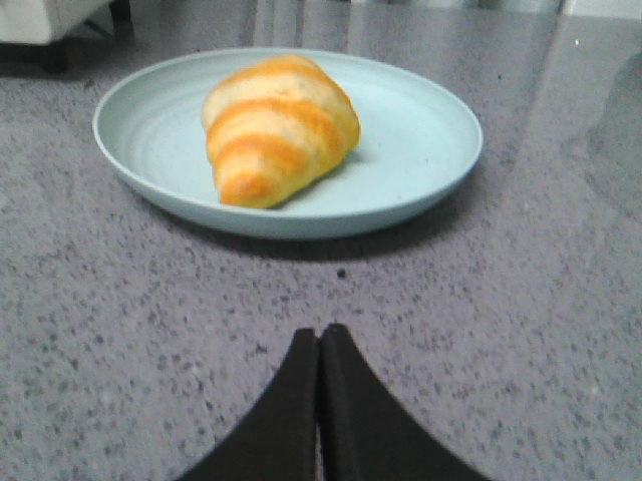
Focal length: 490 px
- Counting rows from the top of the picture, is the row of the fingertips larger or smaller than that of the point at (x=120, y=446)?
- Smaller
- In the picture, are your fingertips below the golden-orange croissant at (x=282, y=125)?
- Yes
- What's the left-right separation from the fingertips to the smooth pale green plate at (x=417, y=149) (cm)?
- Right 5.7cm
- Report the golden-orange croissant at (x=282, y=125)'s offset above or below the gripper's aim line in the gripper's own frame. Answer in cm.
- Up 3.6cm
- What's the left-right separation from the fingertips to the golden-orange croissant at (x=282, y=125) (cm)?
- Left 1.9cm
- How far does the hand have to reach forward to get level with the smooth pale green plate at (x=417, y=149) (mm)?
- Roughly 191mm
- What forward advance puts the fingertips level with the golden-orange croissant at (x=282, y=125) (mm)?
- Roughly 137mm
